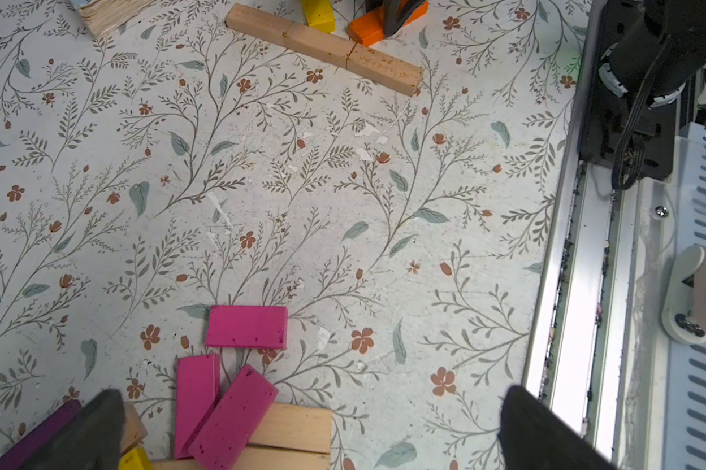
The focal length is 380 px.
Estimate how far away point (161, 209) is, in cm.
34.9
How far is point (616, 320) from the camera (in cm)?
28.5
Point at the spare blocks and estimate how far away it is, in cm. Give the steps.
Position in the image: (245, 325)
Edges: (207, 325), (287, 328)
Span in the image = √((287 - 207)² + (328 - 325)²) = 80 px
Physical span ≈ 6.1 cm
Depth = focal length × physical span / span in the image = 380 × 6.1 / 80 = 29.0 cm
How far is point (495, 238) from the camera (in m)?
0.317
